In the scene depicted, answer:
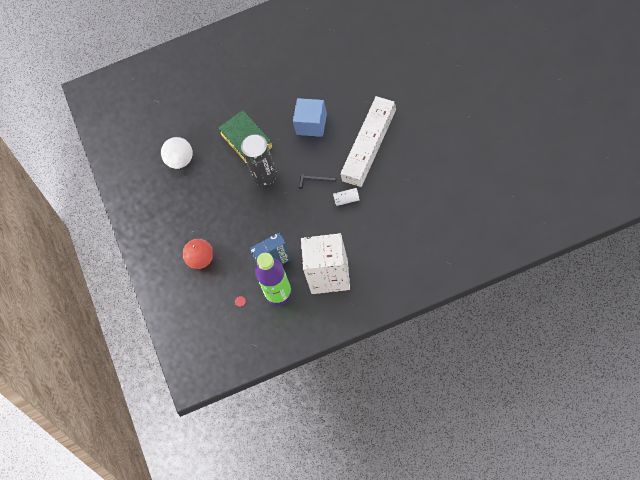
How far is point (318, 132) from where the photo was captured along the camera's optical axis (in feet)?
8.19

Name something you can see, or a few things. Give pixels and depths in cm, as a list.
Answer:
- bottle [273,279]: 225.1 cm
- box [272,248]: 232.1 cm

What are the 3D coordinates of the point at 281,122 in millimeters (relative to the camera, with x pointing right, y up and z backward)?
(-84, 255, -2541)

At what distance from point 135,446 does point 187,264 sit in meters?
0.65

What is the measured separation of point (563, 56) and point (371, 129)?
450 mm

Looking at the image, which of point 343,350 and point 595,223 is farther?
point 343,350

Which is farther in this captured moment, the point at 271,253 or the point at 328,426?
the point at 328,426

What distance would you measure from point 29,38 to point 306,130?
135.9cm

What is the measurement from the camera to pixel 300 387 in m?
2.92

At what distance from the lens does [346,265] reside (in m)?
2.32

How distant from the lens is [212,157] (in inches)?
99.41

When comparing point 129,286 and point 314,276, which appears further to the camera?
point 129,286

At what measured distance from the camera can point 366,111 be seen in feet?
8.28

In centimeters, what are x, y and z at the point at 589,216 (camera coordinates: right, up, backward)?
(54.1, 4.7, -235.2)

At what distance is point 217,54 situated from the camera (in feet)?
8.66

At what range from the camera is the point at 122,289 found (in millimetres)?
3101

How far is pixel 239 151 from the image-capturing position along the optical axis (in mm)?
2489

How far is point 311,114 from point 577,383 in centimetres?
95.8
